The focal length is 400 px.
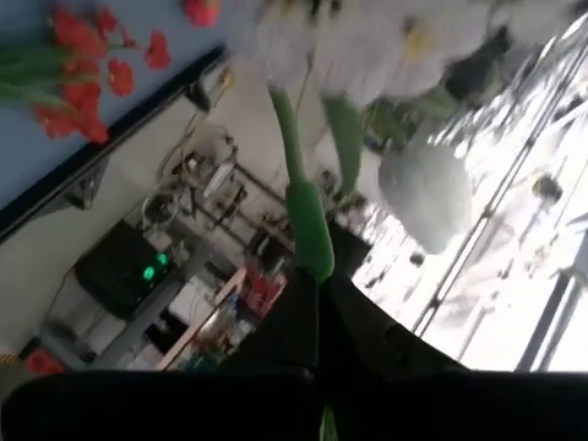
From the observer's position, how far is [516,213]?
4.094 meters

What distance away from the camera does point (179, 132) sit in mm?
2606

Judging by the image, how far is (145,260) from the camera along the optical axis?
2730 mm

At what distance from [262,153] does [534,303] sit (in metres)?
2.909

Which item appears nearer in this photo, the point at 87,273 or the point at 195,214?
the point at 87,273

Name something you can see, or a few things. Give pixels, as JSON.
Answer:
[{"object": "bud", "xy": [429, 191]}]

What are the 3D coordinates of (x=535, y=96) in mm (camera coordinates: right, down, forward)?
(2532, -1304, 4193)

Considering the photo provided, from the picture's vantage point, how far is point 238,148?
11.792 feet

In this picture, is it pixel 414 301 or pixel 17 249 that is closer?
pixel 17 249

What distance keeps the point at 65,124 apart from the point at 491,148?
184.01 inches

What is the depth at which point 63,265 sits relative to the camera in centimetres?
245.6

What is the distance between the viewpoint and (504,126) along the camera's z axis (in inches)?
169.57

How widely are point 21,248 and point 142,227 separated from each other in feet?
3.252

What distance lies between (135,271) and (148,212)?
0.479 metres

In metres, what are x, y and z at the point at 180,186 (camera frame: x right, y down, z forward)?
(-0.887, -0.263, 3.054)

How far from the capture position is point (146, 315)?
8.968 ft

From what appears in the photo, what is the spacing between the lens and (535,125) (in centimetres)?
417.7

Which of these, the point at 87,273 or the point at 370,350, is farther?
the point at 87,273
